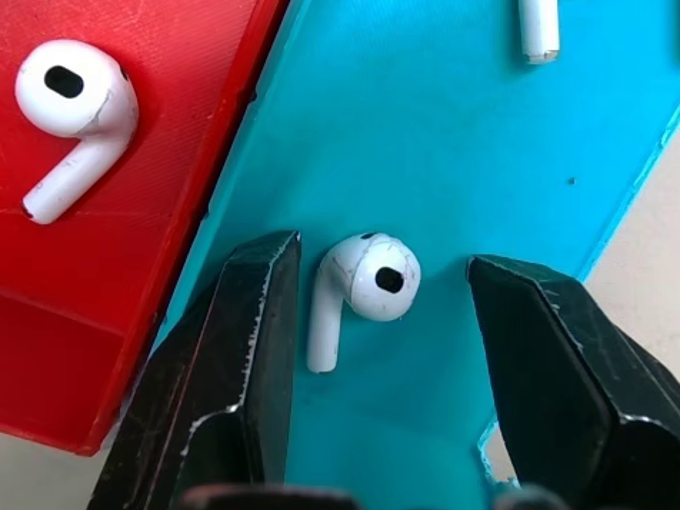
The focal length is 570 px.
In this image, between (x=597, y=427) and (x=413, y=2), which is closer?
(x=597, y=427)

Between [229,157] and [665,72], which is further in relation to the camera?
[665,72]

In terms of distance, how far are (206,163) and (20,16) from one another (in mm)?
48

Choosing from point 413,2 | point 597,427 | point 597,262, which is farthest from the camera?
point 597,262

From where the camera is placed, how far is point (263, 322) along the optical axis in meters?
0.071

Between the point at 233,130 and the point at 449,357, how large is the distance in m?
0.063

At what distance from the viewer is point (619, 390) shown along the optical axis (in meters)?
0.063

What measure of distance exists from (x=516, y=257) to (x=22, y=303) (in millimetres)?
91

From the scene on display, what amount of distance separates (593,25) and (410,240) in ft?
0.159

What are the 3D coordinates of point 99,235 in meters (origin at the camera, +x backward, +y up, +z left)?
(-0.100, 0.004, 0.043)

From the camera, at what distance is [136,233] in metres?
0.100

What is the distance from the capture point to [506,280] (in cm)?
9.2

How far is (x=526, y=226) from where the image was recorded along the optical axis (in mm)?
104

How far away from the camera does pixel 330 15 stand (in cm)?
9.0

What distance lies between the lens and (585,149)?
10.1 centimetres

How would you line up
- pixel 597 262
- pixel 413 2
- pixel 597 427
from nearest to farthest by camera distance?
pixel 597 427
pixel 413 2
pixel 597 262

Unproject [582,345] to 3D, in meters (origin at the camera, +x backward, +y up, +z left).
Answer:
(-0.068, -0.011, -0.029)

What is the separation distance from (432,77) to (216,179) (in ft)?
0.146

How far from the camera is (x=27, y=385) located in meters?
0.088

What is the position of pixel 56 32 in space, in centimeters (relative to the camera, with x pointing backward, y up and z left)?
(-8.9, 3.6, 4.6)

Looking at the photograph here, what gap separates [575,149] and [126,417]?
0.085 metres

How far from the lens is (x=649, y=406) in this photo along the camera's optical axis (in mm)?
62

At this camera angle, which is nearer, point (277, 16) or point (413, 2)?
point (277, 16)
